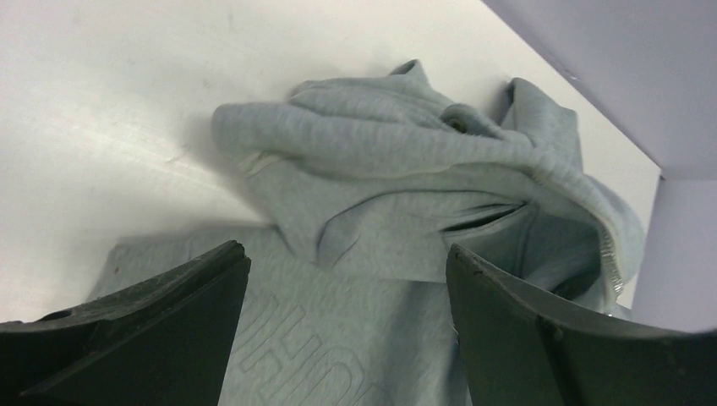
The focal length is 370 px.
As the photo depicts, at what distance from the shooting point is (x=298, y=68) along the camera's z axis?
1.134 feet

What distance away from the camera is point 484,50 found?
0.48m

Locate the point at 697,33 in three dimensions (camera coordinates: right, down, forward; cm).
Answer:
(39.8, -20.4, 42.4)

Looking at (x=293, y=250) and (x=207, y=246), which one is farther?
(x=293, y=250)

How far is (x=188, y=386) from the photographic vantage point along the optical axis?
0.331 ft

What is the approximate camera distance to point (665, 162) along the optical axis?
0.77 metres

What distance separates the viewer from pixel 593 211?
190mm

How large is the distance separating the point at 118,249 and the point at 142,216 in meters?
0.03

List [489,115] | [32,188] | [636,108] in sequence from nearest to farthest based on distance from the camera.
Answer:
1. [32,188]
2. [489,115]
3. [636,108]

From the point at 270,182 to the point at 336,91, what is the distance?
0.279ft

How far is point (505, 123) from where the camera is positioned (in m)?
0.46

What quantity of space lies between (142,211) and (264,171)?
10.7 cm

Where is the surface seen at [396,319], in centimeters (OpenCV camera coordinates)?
(4.5, 12.5, 40.9)

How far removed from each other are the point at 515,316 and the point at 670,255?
97.0 centimetres

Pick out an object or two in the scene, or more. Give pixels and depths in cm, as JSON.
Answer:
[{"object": "jacket", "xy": [380, 169], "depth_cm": 22.6}]

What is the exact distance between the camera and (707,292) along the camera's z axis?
0.73m

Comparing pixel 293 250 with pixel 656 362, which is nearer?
pixel 656 362

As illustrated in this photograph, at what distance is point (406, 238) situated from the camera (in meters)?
0.33
